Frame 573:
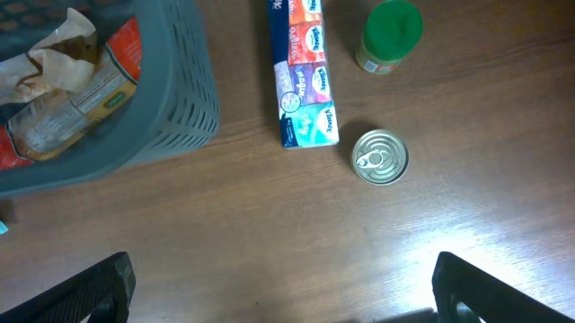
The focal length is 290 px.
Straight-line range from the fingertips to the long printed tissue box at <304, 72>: 32.1 cm.
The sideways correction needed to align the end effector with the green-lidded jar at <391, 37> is 12.5 cm right.
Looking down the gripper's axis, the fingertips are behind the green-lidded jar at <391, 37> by 30.6 cm.
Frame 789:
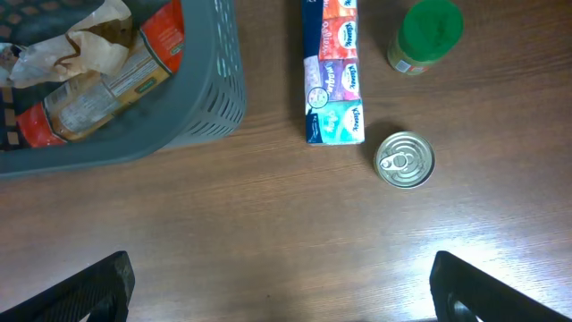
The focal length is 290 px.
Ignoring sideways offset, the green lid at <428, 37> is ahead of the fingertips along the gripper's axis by 29.2 cm.
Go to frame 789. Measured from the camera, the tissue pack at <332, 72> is 37.0 cm away.
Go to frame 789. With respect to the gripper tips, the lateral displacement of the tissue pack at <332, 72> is 6.1 cm right.
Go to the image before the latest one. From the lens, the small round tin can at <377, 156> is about 39.5 cm away.
